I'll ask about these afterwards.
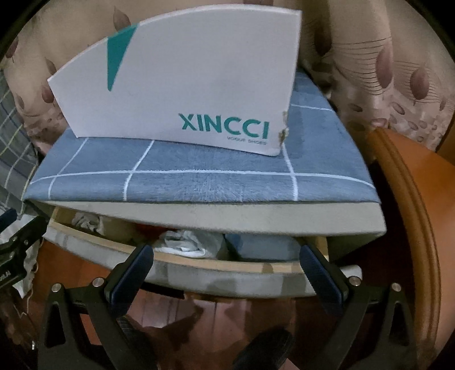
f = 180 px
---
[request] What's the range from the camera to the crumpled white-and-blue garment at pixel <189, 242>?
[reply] It's about 160 mm away.
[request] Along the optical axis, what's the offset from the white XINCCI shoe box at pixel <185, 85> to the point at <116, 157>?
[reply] 46 mm, approximately.
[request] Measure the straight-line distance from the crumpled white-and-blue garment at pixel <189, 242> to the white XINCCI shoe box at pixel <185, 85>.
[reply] Close to 134 mm.
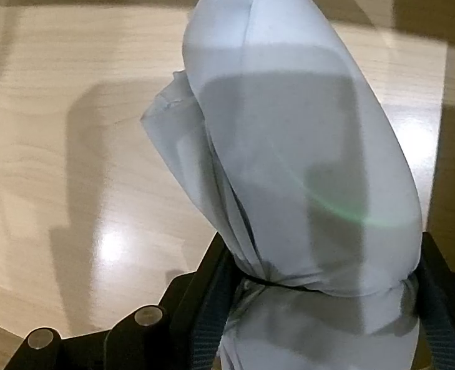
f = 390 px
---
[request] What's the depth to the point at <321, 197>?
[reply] Close to 81 mm.
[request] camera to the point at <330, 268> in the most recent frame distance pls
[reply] It's 84 mm away.
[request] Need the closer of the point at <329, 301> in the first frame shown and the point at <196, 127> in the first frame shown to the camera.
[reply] The nearer one is the point at <329, 301> in the first frame shown.
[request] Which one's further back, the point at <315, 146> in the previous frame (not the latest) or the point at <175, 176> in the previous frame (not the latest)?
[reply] The point at <315, 146> in the previous frame (not the latest), I'd say.
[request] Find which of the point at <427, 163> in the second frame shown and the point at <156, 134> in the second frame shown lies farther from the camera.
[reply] the point at <427, 163> in the second frame shown
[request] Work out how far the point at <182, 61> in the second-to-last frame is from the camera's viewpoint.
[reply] Approximately 86 mm.
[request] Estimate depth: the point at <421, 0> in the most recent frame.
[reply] That's 117 mm.
